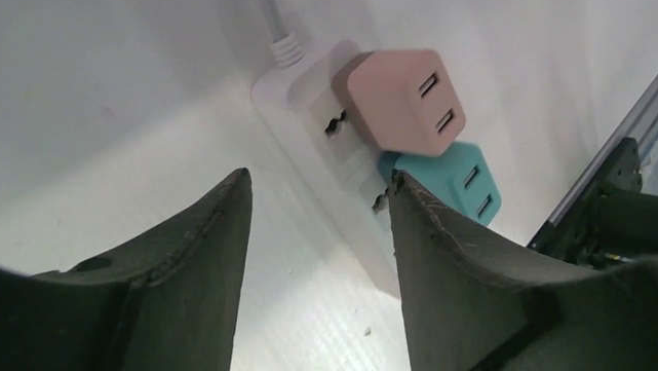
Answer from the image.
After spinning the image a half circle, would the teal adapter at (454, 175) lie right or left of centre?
Left
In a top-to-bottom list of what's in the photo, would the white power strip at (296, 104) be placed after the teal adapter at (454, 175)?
No
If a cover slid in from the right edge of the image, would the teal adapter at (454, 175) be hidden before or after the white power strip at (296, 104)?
Before
